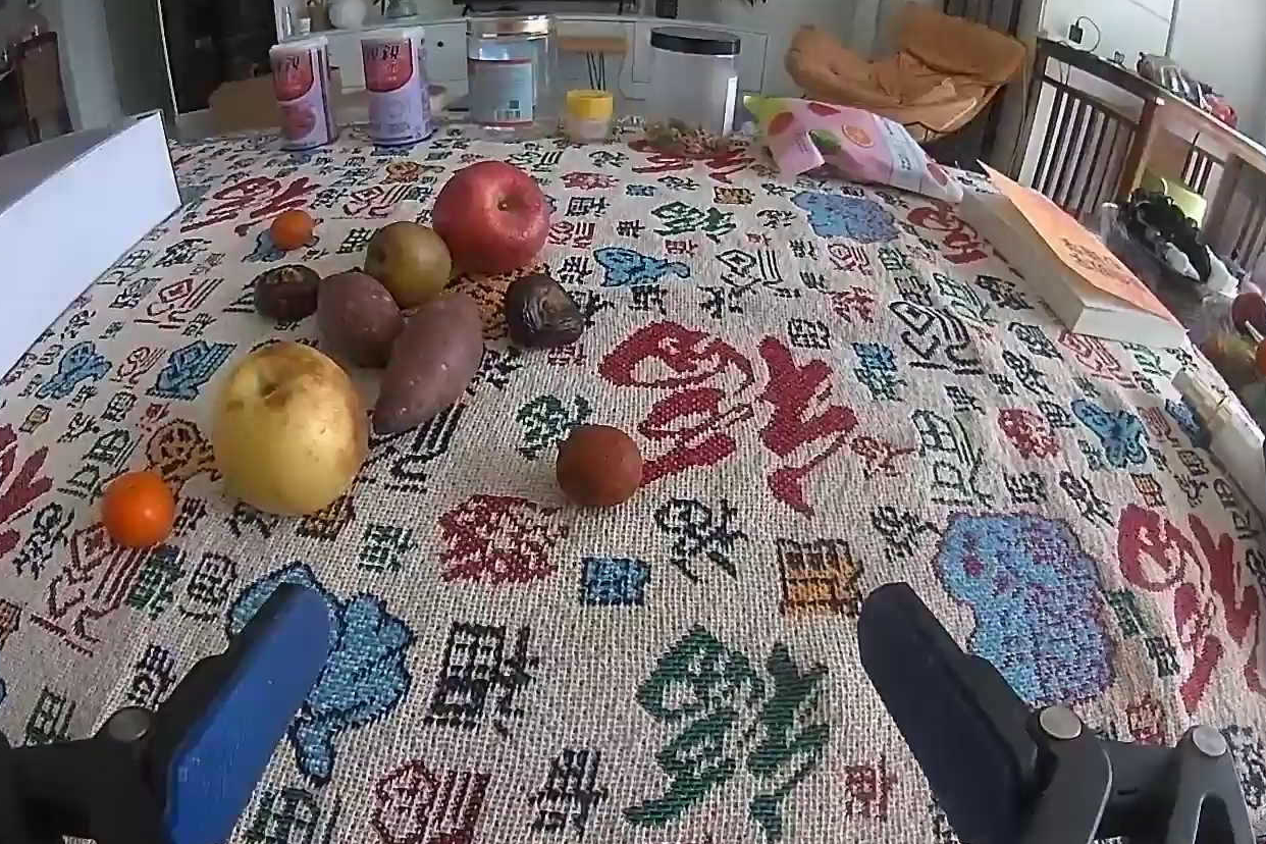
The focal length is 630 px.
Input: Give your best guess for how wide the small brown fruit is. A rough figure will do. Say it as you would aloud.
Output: thirty-two millimetres
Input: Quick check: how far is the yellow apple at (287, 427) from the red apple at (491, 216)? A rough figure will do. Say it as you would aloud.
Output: one hundred seventy-nine millimetres
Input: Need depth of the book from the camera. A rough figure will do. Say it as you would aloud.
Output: three hundred thirty-nine millimetres
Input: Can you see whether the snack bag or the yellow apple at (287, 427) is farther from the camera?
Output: the snack bag
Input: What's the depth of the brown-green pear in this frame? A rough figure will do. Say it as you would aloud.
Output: three hundred twelve millimetres
